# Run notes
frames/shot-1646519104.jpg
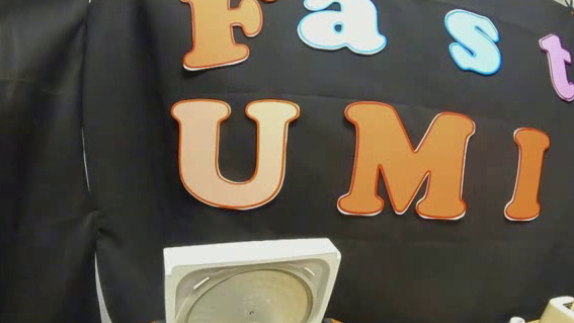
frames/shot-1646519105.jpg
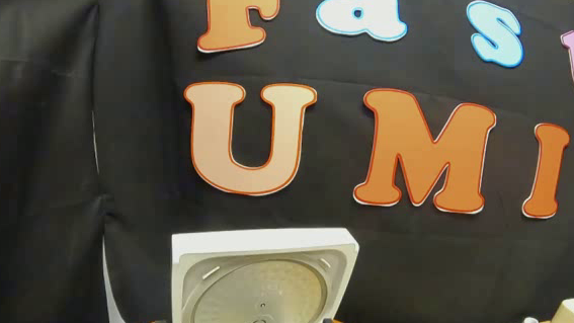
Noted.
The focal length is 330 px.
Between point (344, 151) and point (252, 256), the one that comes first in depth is point (252, 256).
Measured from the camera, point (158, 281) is 87 centimeters away.
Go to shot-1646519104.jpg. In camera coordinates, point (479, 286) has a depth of 76 centimeters.
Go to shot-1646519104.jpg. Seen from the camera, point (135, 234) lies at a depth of 85 centimeters.
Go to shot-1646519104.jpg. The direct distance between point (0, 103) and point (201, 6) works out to 61 centimeters.
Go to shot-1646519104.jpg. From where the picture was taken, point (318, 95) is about 80 centimeters away.
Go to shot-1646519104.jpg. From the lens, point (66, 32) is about 72 centimeters away.
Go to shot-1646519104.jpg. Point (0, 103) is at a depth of 50 centimeters.
